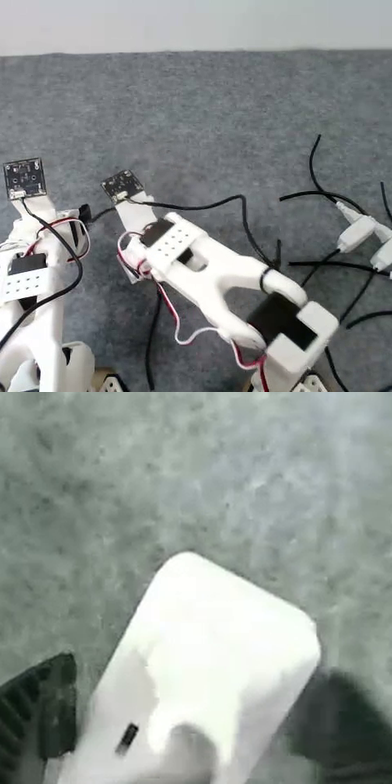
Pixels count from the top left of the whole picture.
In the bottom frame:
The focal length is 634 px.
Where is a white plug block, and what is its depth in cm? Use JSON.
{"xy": [204, 654], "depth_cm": 11.5}
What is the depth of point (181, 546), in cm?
12.7
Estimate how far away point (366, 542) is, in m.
0.12
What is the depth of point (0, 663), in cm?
13.6
